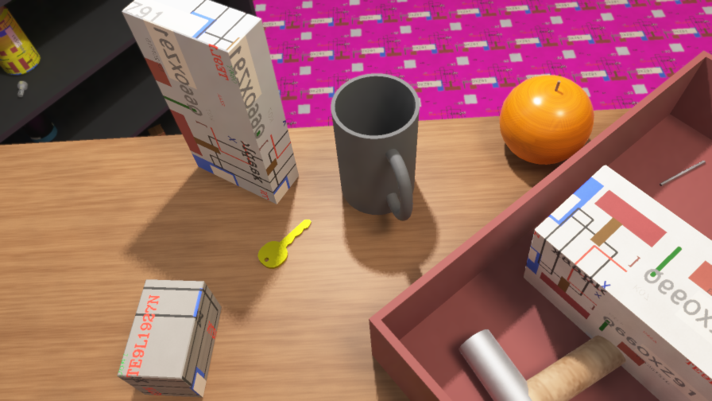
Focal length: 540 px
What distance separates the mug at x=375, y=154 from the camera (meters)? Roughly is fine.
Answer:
0.41
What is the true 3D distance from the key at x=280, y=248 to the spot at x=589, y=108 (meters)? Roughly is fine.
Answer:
0.29
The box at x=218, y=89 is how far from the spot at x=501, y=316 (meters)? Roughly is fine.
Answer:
0.27
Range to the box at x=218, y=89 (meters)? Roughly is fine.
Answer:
0.39
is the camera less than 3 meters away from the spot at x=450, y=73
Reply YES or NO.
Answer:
YES
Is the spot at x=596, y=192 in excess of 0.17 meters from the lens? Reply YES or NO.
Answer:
YES
